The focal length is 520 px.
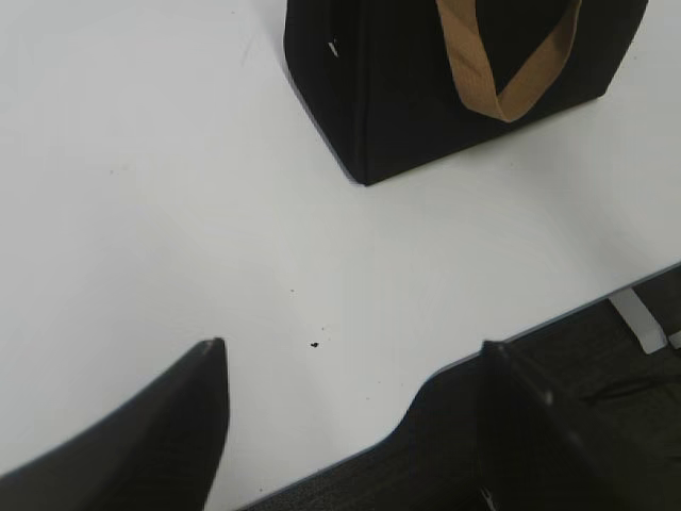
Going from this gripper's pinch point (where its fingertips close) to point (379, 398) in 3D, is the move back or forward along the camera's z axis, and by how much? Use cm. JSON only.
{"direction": "forward", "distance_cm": 22.4}

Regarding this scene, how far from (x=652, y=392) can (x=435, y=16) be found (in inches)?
47.55

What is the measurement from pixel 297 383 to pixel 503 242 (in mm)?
186

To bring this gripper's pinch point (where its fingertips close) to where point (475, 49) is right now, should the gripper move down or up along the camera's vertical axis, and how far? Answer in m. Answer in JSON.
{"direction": "up", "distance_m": 0.144}

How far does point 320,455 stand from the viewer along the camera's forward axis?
1.068 ft

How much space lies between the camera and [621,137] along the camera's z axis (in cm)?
46.7

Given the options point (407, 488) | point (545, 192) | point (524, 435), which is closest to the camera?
point (524, 435)

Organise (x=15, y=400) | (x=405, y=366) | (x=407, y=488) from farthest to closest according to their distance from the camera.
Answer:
(x=407, y=488) → (x=405, y=366) → (x=15, y=400)

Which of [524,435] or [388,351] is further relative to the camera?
[388,351]

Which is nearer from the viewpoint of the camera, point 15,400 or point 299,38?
point 15,400

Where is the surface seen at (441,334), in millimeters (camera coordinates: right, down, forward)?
(69, 67, 362)

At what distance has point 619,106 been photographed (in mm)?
481

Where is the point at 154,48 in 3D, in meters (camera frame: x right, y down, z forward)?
(-0.159, -0.162, 0.451)

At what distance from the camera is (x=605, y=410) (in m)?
1.170

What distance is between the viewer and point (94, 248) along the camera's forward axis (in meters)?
0.351

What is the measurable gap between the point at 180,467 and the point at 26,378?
27.0 cm

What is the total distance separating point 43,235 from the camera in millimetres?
352

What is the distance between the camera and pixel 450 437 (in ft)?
3.528

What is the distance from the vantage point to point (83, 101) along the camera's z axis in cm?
41.5

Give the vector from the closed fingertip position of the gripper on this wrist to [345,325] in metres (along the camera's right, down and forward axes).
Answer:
(0.001, 0.028, 0.236)

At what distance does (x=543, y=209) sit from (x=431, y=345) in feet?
0.501

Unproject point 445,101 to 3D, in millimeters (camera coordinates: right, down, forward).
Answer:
(72, -94, 362)

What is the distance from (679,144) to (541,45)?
0.646 feet

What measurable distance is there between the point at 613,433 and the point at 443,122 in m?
0.325

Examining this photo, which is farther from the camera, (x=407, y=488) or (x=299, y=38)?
(x=407, y=488)

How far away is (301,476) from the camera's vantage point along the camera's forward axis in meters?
0.319

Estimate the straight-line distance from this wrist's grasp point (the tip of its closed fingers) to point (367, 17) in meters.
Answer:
0.232
